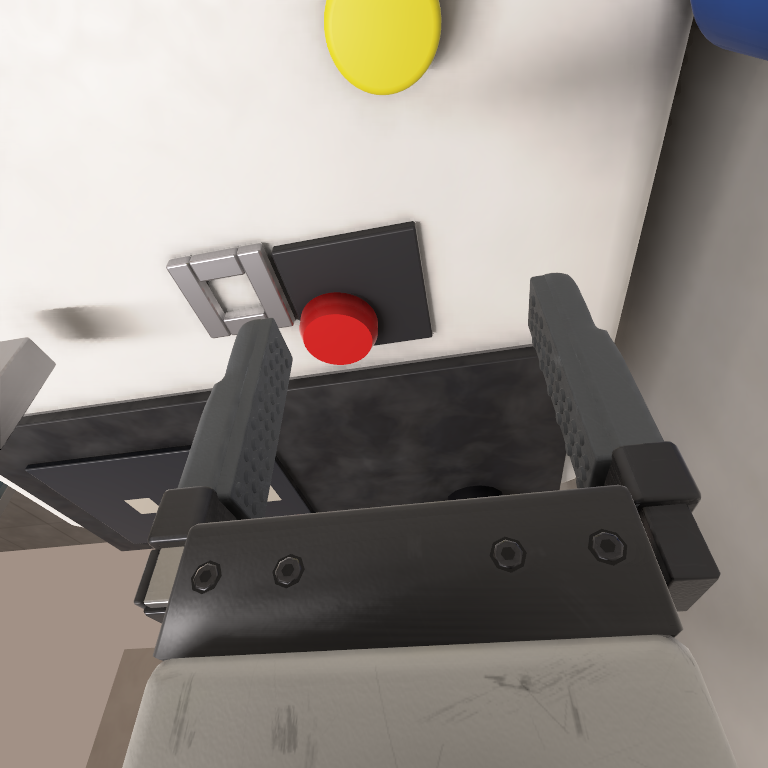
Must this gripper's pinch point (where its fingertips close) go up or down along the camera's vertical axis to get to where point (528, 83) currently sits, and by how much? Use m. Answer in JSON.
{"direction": "up", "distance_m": 0.142}

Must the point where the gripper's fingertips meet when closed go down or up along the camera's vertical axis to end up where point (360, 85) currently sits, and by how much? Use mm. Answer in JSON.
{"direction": "up", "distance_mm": 123}

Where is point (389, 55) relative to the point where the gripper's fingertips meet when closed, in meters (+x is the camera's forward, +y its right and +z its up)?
(0.080, -0.002, 0.131)

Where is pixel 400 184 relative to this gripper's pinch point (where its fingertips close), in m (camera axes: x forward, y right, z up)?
(0.158, 0.005, 0.106)

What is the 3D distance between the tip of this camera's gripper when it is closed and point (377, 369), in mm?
276

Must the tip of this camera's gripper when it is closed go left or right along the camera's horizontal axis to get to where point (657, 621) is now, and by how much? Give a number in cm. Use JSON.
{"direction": "right", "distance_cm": 2.8}

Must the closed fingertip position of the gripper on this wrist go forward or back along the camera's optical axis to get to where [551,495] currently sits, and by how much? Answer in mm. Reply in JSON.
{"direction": "back", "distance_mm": 61}

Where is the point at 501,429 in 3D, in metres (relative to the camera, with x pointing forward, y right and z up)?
(0.456, 0.116, -0.045)

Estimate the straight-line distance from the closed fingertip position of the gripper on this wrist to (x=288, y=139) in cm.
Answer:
19.5

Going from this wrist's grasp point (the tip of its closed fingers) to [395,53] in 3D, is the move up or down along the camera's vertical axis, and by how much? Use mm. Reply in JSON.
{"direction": "up", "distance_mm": 131}

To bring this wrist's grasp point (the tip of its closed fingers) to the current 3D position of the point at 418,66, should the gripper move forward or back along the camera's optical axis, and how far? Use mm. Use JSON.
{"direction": "forward", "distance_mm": 83}

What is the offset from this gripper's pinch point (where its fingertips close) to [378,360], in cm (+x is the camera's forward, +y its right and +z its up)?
(27.5, -1.0, 0.3)

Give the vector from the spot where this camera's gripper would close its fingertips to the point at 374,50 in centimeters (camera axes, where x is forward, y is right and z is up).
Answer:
(7.9, -0.9, 13.2)

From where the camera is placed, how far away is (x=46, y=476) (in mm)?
502

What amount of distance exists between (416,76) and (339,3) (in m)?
0.043

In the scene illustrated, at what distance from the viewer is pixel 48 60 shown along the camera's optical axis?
23.8 cm

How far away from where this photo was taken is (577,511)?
0.065 m

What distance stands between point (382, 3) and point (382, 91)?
0.108 feet

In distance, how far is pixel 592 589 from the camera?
5.8 centimetres

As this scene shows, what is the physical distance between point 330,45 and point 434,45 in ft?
0.153
